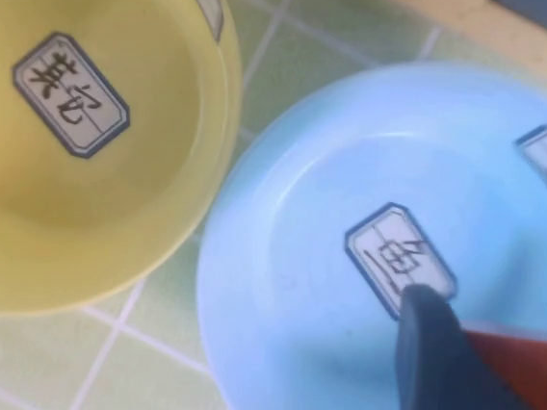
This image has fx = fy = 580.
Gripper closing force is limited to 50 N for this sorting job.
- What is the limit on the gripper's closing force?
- The closing force is limited to 50 N.
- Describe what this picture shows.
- A yellow dish and a light blue dish, each with handwritten labels stuck on, sit on a pale green surface with light grid lines, with a dark gripper finger at the bottom edge.
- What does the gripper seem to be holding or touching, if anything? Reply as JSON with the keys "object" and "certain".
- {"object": "reddish-orange item, only partly in view", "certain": false}
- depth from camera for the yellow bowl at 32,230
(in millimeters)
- Around 193 millimetres
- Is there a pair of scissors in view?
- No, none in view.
